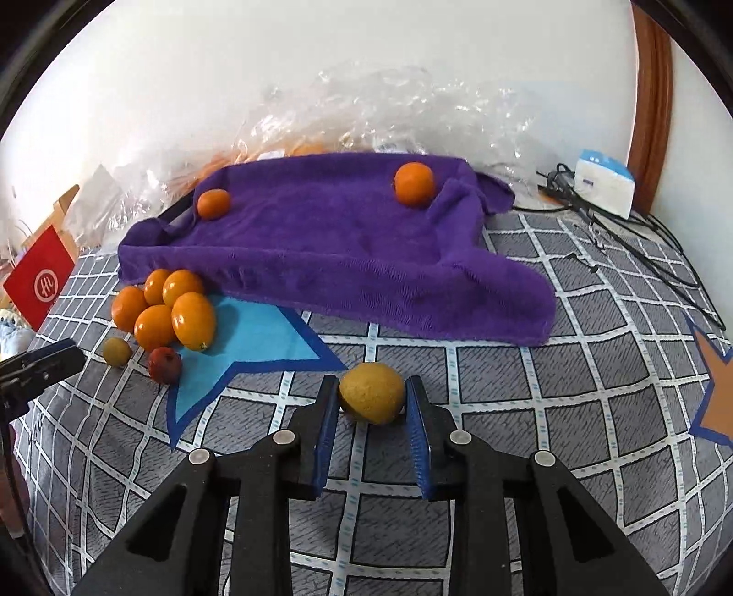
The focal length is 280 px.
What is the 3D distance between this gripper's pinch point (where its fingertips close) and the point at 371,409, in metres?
0.025

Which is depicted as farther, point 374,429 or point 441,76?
point 441,76

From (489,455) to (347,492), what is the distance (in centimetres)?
6.3

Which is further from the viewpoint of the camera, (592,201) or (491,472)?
(592,201)

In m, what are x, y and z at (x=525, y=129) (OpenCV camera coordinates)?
(0.208, -0.247, 0.282)

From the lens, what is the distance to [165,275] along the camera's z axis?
0.178 meters

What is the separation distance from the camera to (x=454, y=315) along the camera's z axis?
0.467 feet

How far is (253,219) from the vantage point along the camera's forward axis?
25.7cm

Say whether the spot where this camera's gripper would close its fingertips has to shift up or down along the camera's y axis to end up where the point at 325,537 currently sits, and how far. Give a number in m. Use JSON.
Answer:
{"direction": "down", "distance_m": 0.052}

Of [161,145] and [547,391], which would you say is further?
[161,145]

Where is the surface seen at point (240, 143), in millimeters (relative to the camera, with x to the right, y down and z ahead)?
(-209, -269, 356)

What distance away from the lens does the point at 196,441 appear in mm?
115

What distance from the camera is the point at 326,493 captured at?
3.86 inches

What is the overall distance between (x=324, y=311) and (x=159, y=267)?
0.159 meters

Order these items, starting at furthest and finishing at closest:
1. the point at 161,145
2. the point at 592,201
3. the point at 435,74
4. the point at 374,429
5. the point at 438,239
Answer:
the point at 161,145 → the point at 435,74 → the point at 592,201 → the point at 438,239 → the point at 374,429

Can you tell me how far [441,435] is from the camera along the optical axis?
0.080 metres

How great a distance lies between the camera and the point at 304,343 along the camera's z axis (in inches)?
6.13

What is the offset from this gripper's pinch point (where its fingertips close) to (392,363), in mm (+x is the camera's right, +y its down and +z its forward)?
(10, -10, 13)

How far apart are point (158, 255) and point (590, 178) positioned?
477 millimetres

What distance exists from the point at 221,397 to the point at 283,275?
79mm

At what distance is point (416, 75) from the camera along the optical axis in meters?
0.304

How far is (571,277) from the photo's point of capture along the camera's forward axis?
167mm

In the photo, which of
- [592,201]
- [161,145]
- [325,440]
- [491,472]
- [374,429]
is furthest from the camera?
[161,145]

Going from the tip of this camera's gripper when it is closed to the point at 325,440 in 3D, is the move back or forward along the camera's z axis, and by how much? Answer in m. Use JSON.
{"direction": "back", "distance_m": 0.047}

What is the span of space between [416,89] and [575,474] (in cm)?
44.2

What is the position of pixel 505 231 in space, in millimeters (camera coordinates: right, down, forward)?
(115, -70, 218)

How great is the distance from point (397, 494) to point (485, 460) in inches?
1.95
